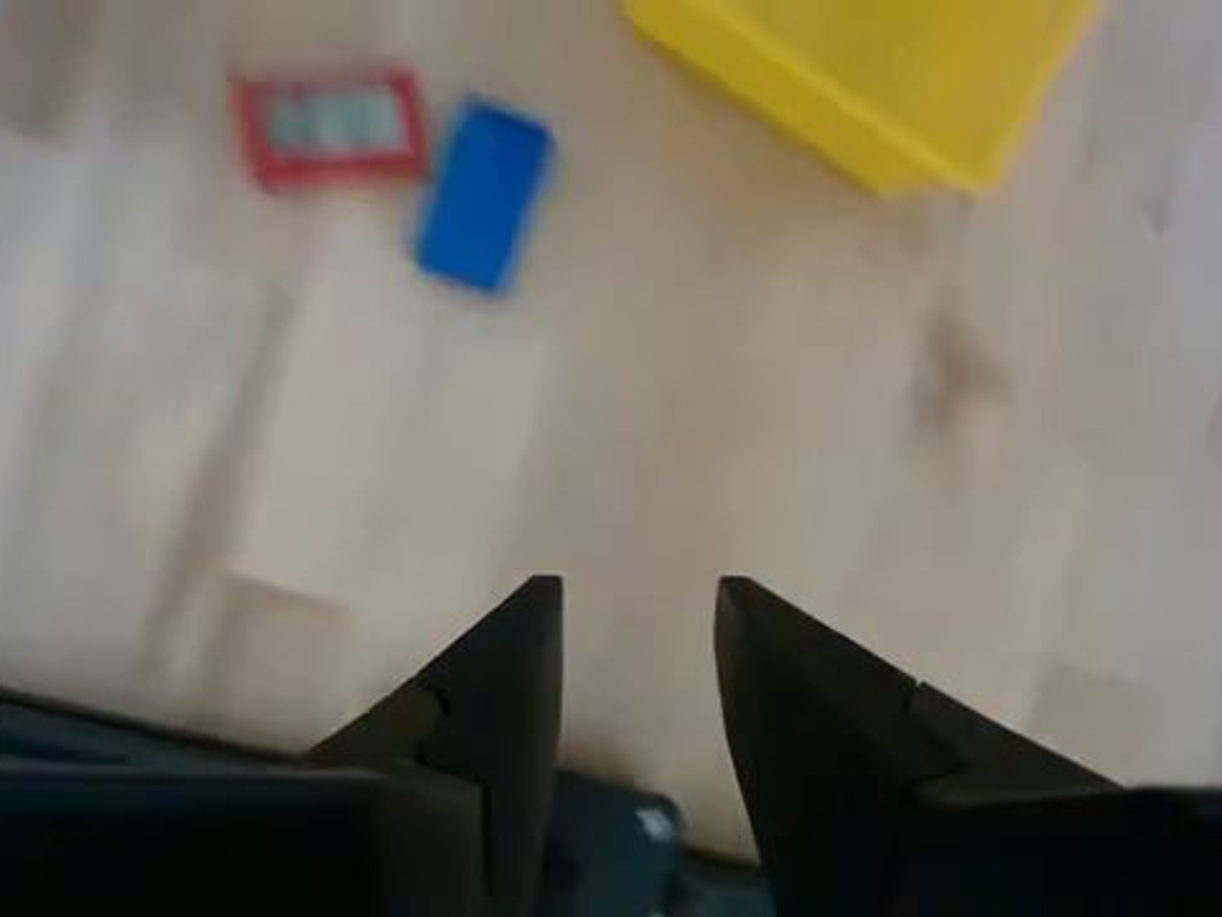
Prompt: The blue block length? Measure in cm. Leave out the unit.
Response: 6.2

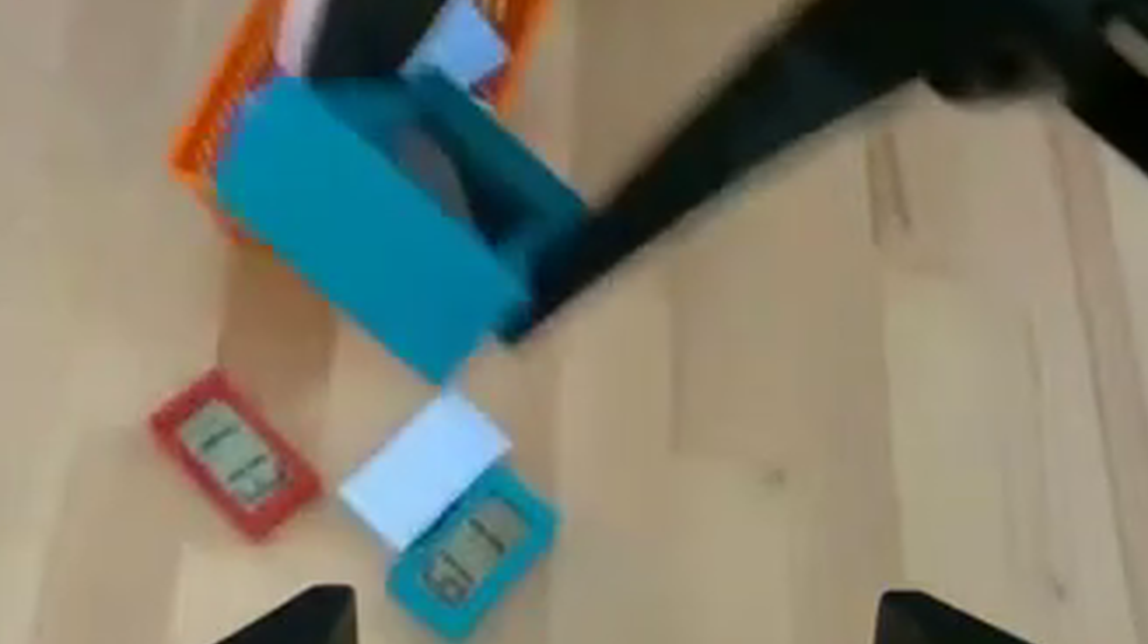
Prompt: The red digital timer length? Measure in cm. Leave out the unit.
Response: 6.6

